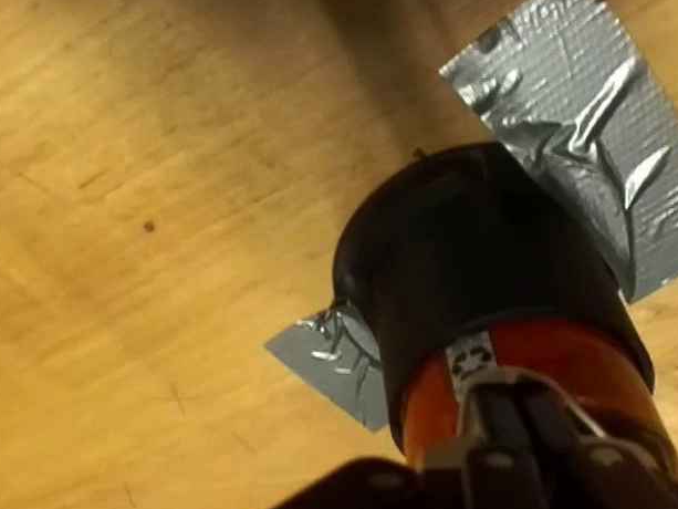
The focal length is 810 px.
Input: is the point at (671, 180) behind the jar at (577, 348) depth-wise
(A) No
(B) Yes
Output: B
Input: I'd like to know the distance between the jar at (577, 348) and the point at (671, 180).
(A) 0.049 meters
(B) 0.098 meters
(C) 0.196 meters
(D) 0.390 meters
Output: B
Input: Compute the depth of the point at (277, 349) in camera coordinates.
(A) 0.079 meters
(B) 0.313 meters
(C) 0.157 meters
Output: B
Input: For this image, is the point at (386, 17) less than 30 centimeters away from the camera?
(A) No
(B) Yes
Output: B
